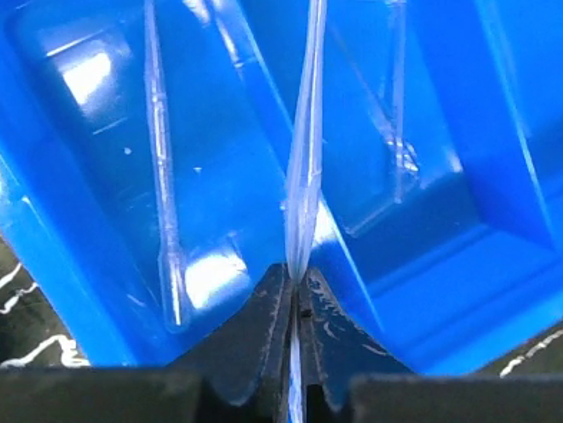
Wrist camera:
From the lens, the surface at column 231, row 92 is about 24cm away.
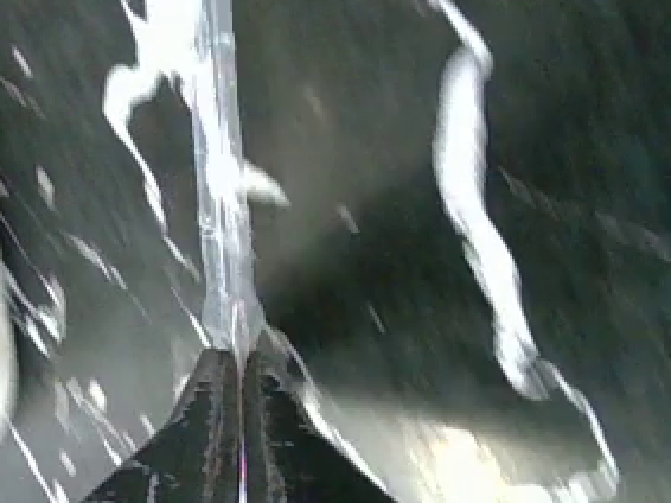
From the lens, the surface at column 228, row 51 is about 14cm away.
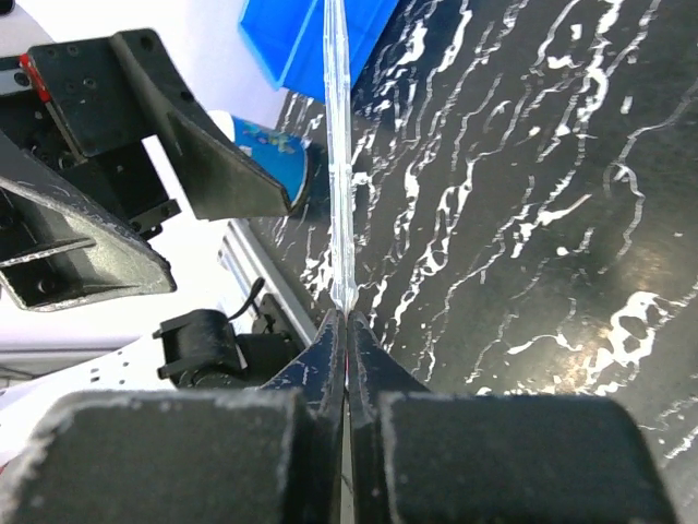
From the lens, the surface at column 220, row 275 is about 74cm away.
